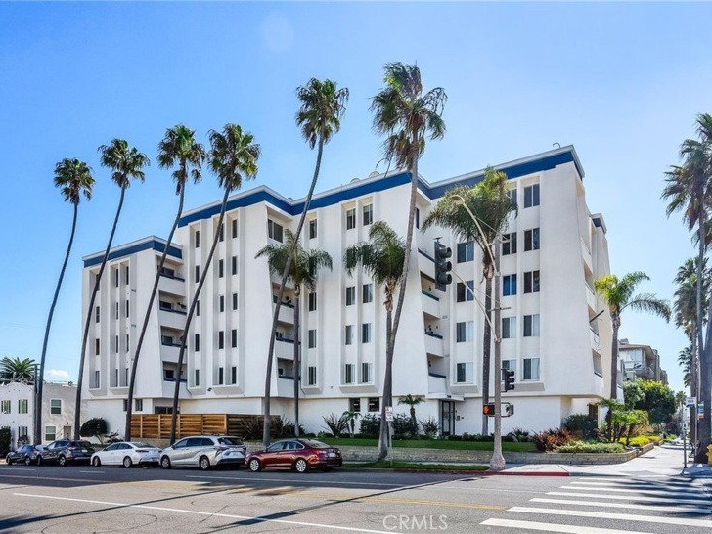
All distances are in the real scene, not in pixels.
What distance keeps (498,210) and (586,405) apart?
1836 centimetres

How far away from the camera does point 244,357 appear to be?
141 ft

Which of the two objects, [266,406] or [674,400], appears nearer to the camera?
[266,406]

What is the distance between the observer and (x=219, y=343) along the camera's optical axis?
147ft

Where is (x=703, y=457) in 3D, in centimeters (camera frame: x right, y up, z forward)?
(1617, -885, 2801)

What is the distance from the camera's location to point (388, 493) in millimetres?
16869

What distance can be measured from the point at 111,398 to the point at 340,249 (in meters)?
23.2

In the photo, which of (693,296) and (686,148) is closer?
(686,148)

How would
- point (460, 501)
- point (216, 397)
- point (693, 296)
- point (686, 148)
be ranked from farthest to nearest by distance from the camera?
1. point (693, 296)
2. point (216, 397)
3. point (686, 148)
4. point (460, 501)

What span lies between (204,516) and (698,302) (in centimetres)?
2787

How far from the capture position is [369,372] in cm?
3946

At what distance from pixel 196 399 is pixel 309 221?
1587cm

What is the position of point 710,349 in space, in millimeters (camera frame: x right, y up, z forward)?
(17359, -4045, 29487)

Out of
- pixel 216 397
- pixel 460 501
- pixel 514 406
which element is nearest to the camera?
pixel 460 501

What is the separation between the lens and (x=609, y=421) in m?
34.2

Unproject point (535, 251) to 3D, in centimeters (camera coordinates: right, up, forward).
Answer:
(1086, 92, 3654)

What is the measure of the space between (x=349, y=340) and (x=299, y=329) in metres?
4.31

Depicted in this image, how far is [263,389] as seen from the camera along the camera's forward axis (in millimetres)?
41647

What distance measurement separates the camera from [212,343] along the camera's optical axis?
44.6 metres

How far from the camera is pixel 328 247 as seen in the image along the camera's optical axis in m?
42.4

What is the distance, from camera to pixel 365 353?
39.8 meters

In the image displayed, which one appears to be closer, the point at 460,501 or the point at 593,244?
the point at 460,501

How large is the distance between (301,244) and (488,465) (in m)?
21.9
